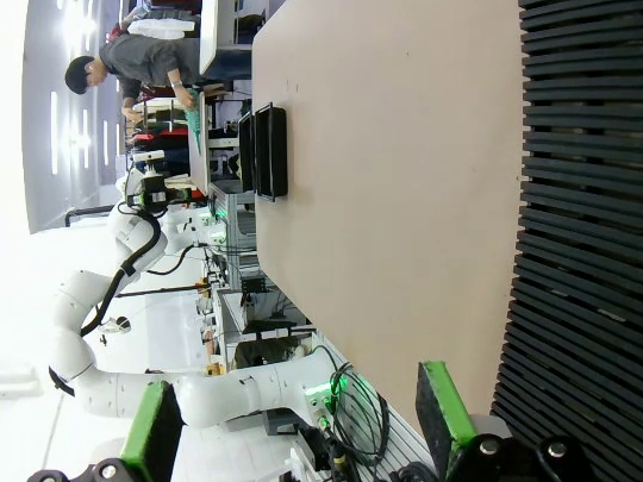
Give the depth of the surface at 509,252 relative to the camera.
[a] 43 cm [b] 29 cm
[b] 29 cm
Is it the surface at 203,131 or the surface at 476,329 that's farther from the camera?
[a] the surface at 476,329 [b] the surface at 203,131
[b] the surface at 203,131
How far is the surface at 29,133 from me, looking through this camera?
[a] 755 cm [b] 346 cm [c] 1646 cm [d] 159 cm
[b] 346 cm
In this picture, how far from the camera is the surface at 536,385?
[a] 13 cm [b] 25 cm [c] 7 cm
[b] 25 cm
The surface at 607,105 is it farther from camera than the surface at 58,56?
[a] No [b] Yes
[a] No
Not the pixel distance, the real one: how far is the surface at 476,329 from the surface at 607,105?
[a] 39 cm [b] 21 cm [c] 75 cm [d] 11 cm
[b] 21 cm
